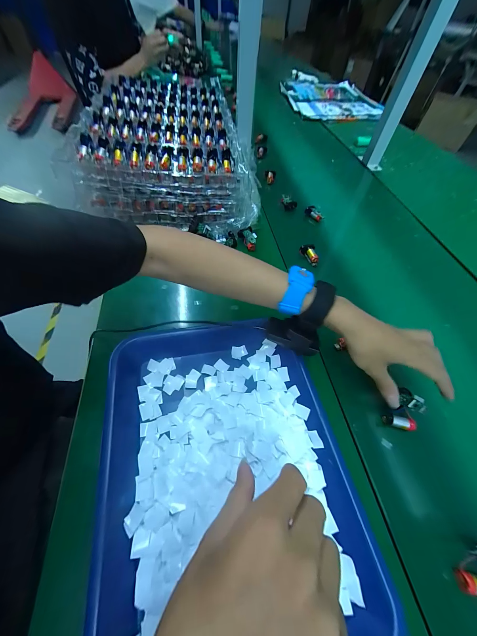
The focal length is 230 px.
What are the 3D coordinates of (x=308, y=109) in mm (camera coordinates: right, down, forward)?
(326, -975, 1099)

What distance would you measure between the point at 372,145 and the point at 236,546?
3.307ft

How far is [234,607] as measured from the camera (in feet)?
0.34

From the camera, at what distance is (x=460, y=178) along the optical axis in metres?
0.70

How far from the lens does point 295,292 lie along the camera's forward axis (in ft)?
0.85

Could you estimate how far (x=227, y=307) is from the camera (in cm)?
41.0

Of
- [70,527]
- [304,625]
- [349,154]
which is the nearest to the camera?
[304,625]

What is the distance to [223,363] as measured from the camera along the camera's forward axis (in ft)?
1.12

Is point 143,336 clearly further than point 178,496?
Yes

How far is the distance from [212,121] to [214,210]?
265mm

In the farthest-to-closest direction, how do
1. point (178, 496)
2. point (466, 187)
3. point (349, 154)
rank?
point (349, 154)
point (466, 187)
point (178, 496)

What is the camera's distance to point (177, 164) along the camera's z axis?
0.43 meters

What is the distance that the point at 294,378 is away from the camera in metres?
0.32

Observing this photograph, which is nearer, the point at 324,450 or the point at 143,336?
the point at 324,450

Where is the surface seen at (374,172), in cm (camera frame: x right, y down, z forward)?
(44.0, -47.1, 76.1)

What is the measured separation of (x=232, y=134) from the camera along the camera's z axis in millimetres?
517

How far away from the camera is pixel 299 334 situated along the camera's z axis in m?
0.28

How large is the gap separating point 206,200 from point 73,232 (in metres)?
0.30

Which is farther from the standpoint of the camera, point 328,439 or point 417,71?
point 417,71

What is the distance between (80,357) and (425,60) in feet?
3.72

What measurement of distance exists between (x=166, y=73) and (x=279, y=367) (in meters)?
1.72

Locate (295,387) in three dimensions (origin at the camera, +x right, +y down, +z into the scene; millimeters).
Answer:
(77, 94, 317)

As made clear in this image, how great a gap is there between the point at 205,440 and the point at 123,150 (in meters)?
0.49
